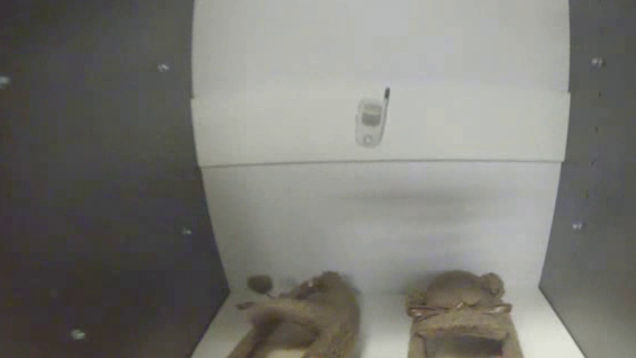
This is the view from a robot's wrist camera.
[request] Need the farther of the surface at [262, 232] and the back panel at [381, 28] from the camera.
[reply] surface at [262, 232]
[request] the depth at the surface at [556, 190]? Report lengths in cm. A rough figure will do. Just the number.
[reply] 29
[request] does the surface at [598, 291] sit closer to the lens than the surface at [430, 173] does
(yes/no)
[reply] Yes.
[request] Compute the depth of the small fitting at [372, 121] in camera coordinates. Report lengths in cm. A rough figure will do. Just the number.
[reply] 31
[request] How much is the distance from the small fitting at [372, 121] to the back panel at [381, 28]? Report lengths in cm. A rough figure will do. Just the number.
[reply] 9
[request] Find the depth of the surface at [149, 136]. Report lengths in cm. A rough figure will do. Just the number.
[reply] 27
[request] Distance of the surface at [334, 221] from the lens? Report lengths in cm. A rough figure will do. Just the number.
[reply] 34
